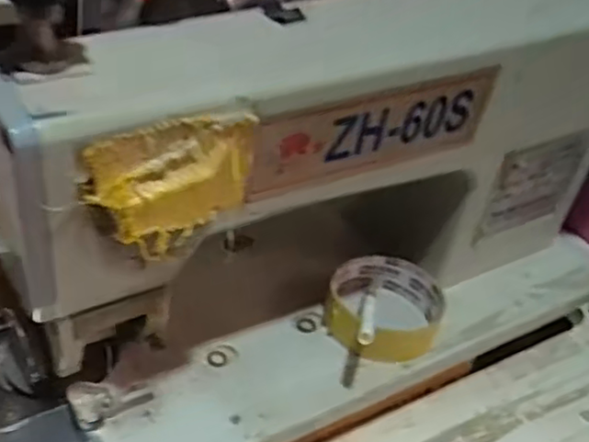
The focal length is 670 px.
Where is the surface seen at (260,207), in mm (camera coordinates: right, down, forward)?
(-20, -7, 373)

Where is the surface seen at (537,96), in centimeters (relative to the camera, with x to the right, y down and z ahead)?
(14.5, -7.4, 45.0)

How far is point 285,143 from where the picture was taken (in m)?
0.36

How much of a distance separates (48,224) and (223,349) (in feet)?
0.62

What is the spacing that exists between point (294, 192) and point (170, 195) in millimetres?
91

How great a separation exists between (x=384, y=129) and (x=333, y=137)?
0.115 feet

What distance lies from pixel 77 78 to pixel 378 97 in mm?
160

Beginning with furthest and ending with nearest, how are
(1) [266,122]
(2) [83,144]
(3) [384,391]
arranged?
(3) [384,391] > (1) [266,122] > (2) [83,144]

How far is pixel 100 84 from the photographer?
30.7cm

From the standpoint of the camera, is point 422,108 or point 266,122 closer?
point 266,122

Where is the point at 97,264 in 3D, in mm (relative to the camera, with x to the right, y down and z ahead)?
(-100, 22, 329)

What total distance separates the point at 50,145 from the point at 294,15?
7.08 inches

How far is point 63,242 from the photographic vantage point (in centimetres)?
30.7

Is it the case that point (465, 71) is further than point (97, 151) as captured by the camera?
Yes

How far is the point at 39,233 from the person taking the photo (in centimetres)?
29.7

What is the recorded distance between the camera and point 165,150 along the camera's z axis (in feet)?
1.01

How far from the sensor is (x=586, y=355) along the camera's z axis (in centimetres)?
59.4

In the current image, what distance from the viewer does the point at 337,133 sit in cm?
37.7

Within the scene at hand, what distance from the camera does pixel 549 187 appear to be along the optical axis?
54.9 cm

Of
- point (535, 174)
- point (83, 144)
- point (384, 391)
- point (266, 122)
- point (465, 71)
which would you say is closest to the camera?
point (83, 144)

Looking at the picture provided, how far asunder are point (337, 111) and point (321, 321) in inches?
7.08

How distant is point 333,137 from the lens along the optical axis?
1.235ft
